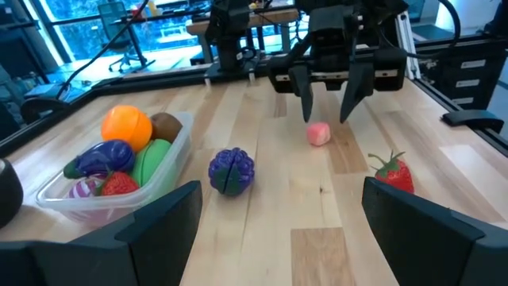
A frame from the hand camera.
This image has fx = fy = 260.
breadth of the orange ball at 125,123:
51 millimeters
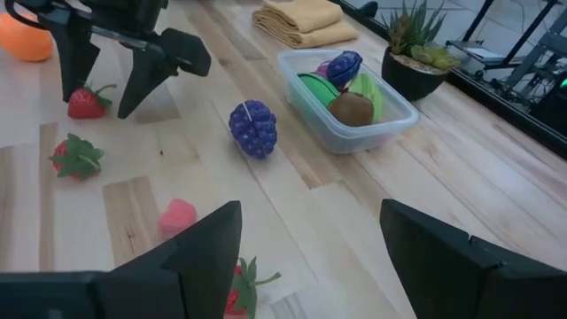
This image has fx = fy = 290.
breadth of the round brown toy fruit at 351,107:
46 millimeters
